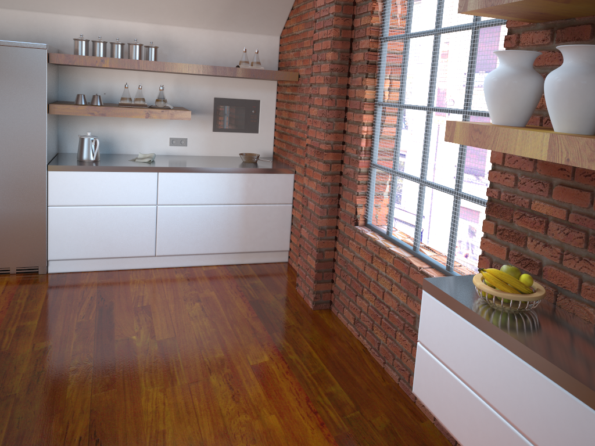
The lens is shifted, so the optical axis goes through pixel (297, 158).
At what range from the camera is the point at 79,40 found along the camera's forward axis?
13.3ft

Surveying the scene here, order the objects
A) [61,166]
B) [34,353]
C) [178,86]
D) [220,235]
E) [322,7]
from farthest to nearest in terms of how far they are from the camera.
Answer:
[178,86] > [220,235] > [61,166] > [322,7] > [34,353]

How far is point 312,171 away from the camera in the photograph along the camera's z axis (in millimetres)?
3722

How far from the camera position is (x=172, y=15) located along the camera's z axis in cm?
458

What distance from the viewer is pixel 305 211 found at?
12.7ft

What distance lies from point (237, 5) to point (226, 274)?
2362 mm

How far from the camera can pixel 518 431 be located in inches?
58.9

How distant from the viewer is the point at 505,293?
167 cm

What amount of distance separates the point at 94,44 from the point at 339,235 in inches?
97.6

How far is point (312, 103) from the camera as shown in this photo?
12.3 ft

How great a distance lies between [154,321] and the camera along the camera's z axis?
3334mm

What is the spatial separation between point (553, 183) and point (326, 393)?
160 centimetres

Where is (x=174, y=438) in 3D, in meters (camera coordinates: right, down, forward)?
(-0.54, 1.23, 2.25)

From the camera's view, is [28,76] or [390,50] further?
[28,76]

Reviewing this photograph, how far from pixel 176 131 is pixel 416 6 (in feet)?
15.5

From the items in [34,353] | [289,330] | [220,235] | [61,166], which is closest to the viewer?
[34,353]

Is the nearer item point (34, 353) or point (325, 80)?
point (34, 353)

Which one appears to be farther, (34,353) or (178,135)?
(178,135)

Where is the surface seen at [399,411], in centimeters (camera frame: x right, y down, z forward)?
(51, 126, 255)

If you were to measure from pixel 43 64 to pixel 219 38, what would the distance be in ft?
5.36

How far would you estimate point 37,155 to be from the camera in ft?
12.6

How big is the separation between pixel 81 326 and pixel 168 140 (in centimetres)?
205

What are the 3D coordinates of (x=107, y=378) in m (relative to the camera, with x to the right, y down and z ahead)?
(-0.99, 1.15, 2.66)
